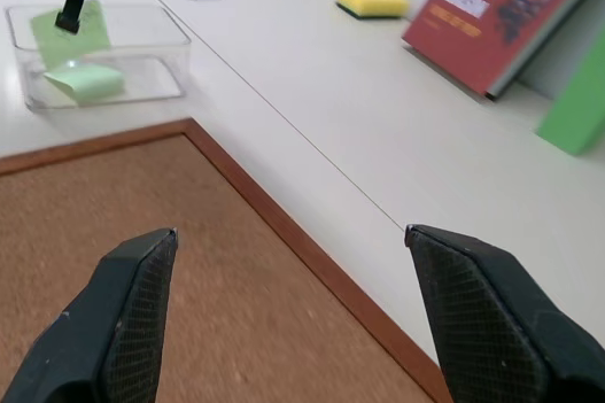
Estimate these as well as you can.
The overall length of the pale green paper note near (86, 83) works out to 5.5 centimeters.
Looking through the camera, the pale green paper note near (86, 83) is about 37.9 centimeters away.
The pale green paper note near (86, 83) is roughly 3.1 centimeters across.
